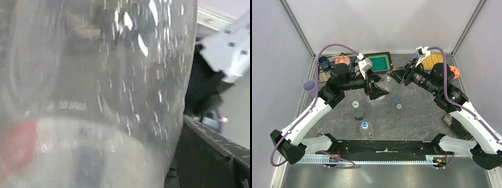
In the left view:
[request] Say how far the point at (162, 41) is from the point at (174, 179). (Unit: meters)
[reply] About 0.504 m, straight-line.
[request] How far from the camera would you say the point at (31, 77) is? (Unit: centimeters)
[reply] 9.9 cm or so.
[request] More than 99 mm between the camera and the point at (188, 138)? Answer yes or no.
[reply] yes
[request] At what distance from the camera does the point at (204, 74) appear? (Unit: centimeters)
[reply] Approximately 51.7 cm.
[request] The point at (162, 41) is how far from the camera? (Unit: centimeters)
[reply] Its depth is about 9.9 cm.
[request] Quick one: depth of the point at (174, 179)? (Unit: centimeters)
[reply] Roughly 57.9 cm.
